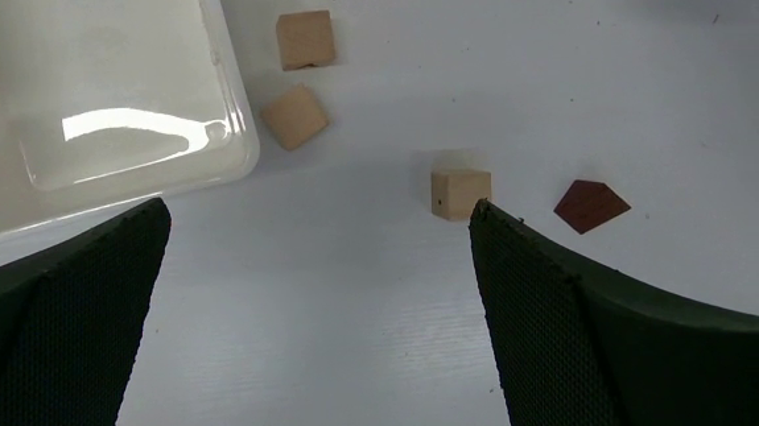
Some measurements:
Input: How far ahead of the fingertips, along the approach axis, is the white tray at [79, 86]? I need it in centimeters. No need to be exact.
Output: It's 14 cm.
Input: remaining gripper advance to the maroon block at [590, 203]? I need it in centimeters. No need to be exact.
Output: I'd say 12 cm.
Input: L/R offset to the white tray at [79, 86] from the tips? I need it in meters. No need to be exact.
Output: About 0.15 m to the left, I think.
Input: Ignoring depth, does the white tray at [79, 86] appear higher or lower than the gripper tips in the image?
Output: In the image, the white tray at [79, 86] appears higher than the gripper tips.
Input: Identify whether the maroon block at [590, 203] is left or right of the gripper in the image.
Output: right
